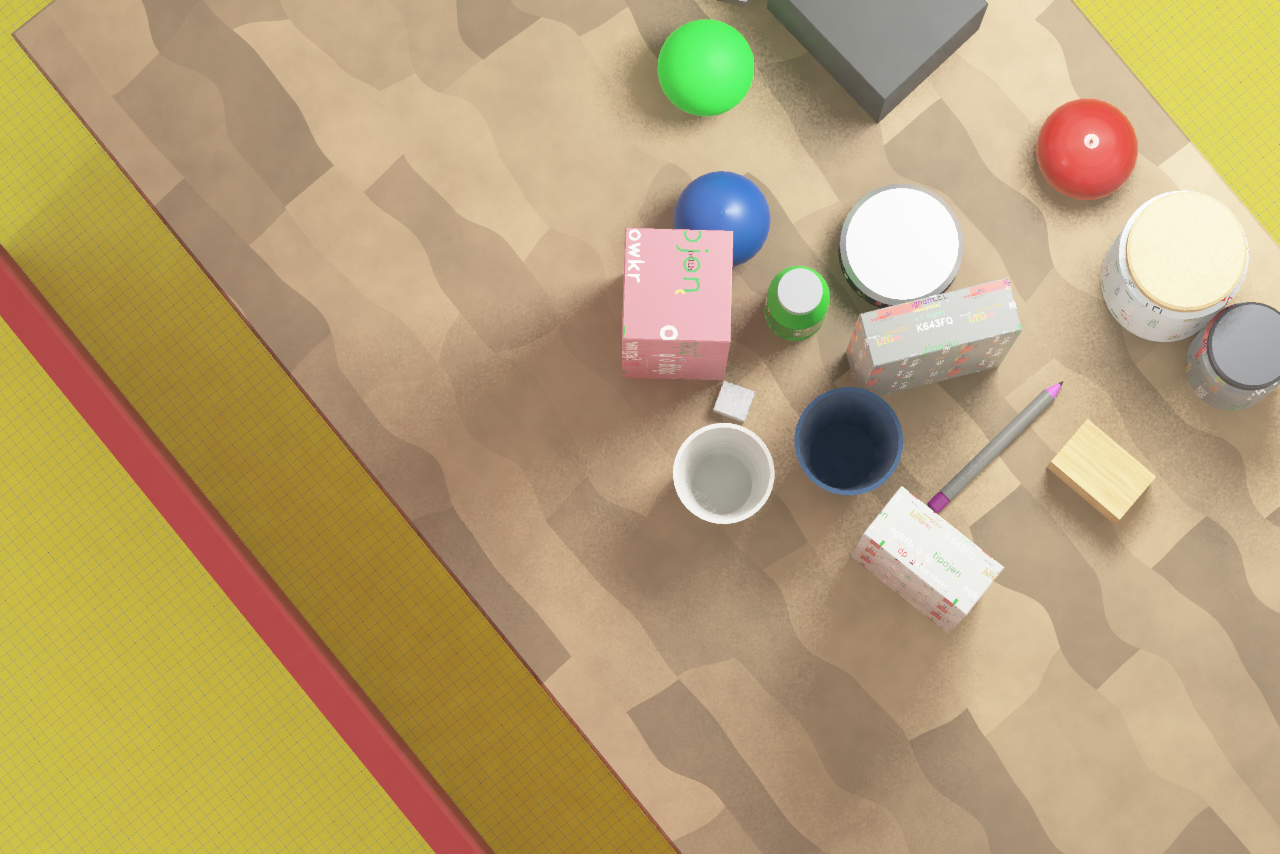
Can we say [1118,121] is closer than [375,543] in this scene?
Yes

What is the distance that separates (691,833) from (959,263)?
1.412ft

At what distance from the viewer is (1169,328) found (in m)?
3.145

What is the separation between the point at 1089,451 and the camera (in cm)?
317.4

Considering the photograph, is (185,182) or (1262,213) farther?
(1262,213)

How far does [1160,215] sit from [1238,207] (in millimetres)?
163

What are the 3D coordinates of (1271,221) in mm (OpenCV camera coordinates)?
(524, -170, 3869)

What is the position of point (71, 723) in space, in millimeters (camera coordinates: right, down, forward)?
(-466, 243, 3821)

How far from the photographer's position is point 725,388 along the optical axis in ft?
10.509

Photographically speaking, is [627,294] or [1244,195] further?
[1244,195]

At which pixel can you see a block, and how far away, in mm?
(1101, 471), 3173 mm

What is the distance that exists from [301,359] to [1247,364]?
0.648m

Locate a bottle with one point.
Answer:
(796, 303)

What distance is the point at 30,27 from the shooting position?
3.242 meters

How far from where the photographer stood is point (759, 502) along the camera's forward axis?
10.263ft

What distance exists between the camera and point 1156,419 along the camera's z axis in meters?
3.214

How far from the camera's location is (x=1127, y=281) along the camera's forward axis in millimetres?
3097

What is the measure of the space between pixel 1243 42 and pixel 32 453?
1061mm

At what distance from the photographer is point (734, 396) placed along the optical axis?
10.507 ft
